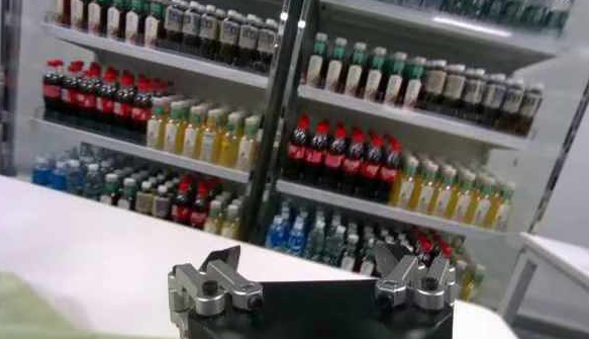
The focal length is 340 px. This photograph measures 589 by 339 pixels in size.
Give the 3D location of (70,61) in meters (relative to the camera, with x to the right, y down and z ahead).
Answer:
(-1.009, -0.485, 1.528)

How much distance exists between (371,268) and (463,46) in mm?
916

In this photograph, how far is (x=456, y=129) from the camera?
1.176 meters

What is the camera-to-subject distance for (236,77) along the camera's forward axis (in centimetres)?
122.6

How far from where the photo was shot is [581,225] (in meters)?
1.763

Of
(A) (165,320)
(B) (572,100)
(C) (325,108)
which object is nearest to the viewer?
(A) (165,320)

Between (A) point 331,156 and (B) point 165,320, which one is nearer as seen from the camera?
(B) point 165,320

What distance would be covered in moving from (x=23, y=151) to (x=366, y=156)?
138.9cm

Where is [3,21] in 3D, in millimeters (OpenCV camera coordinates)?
(-1001, -506, 1182)

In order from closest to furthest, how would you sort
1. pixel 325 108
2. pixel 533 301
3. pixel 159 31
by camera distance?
pixel 159 31
pixel 325 108
pixel 533 301

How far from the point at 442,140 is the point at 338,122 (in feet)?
1.581

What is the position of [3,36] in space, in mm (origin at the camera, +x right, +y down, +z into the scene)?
(-1014, -460, 1195)

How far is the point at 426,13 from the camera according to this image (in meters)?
1.152

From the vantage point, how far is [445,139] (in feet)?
4.934

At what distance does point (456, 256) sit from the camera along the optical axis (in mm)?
1306

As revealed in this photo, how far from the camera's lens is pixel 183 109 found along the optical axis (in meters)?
1.302

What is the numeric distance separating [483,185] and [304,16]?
34.18 inches

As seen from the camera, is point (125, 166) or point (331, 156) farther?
point (125, 166)

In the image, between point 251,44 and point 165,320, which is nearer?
point 165,320

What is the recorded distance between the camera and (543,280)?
1903mm

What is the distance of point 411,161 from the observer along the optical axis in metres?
1.234

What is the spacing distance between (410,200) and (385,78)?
1.523 feet

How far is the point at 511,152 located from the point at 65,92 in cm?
179.3
